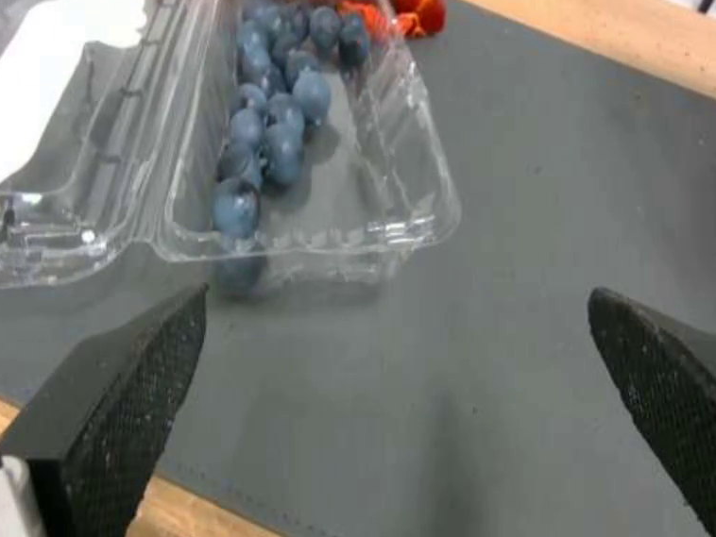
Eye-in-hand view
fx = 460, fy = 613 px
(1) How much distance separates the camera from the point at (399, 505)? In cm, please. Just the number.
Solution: 14.0
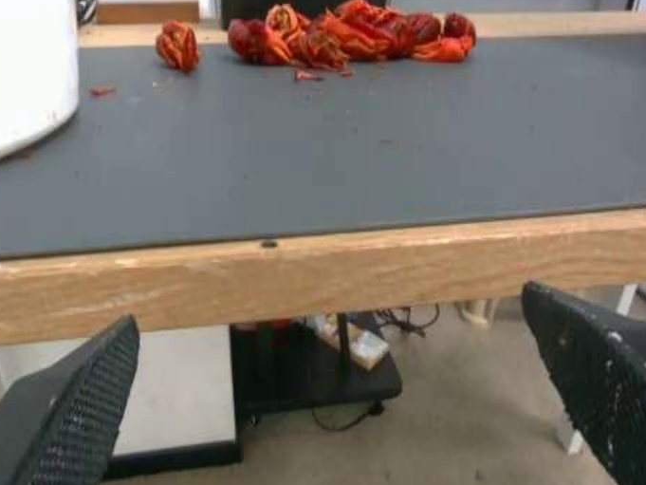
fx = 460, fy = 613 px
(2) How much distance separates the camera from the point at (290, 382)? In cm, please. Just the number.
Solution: 118.6
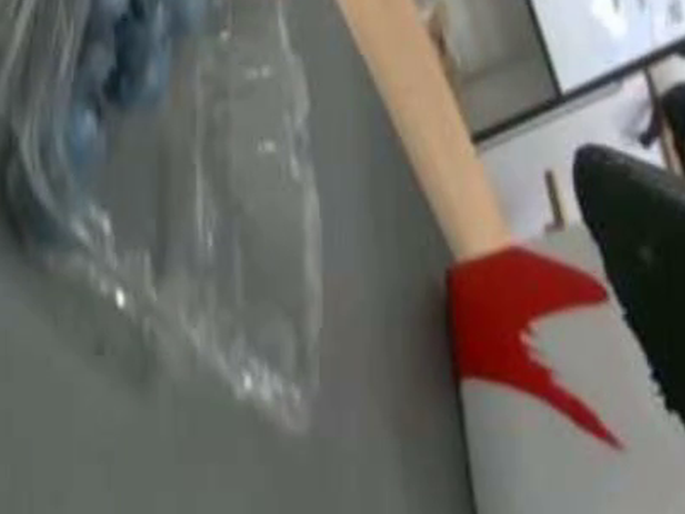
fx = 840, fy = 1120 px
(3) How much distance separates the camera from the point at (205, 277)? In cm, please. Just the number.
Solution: 27.1
